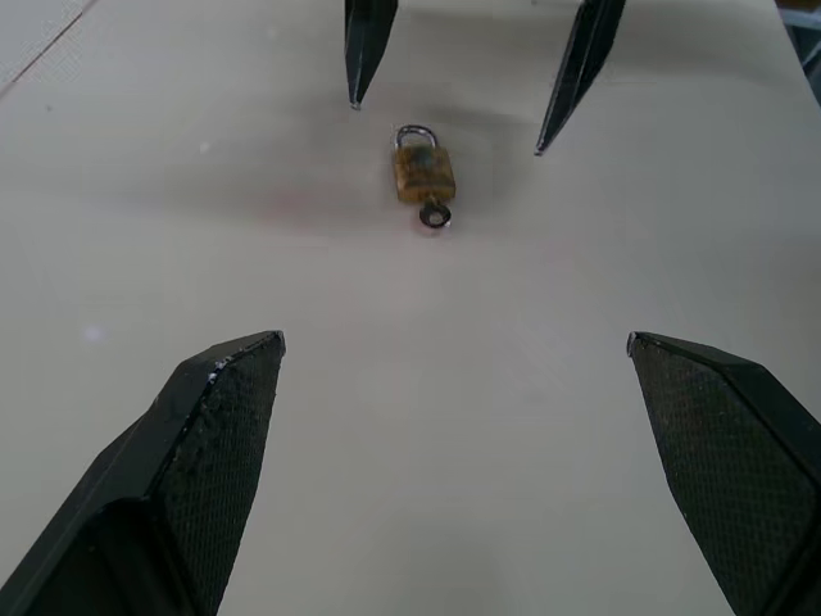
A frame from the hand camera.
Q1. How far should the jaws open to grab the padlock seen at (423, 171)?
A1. 2.1 cm

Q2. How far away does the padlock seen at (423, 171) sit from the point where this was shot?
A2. 19.6 cm

